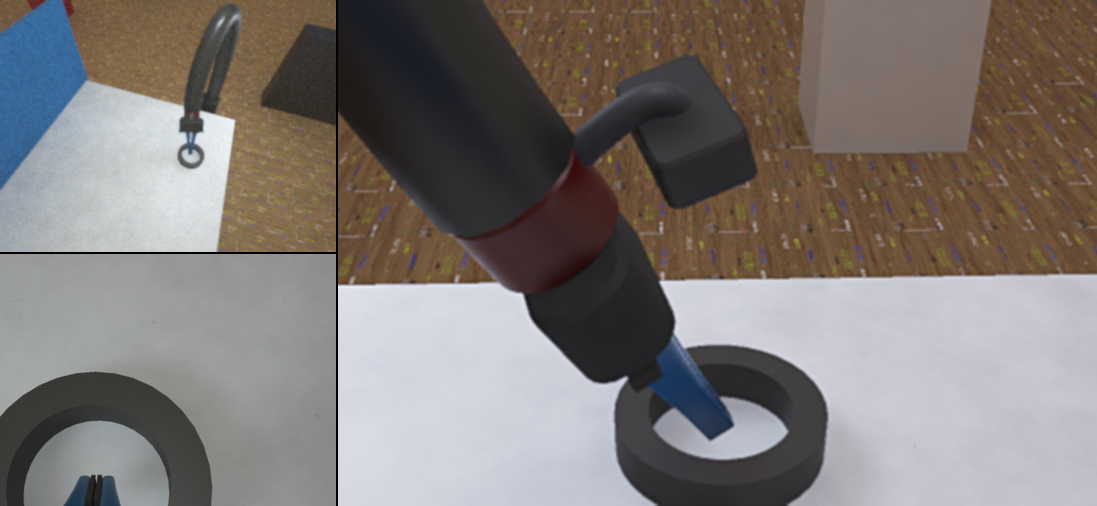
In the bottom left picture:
Question: Please give the horizontal and the vertical move that line up the jaws with the roll of tape. Roughly is fine. Use a full sentence.
Answer: To aim the arm at the roll of tape, jog it 2 cm left and 3 cm up.

